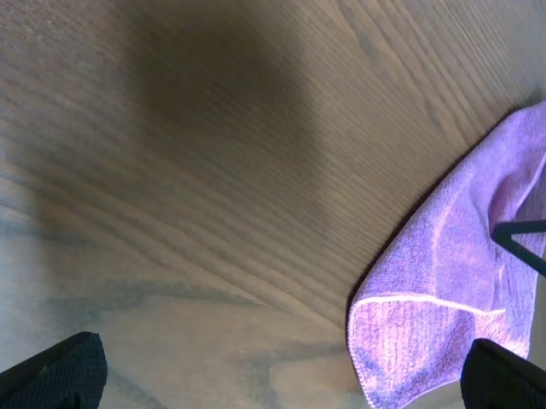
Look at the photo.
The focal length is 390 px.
the purple cloth at column 445, row 294 forward separation from fingertips along the tool axis ... 0.193 meters
the purple cloth at column 445, row 294 left-right offset relative to the gripper ... 0.136 meters to the right
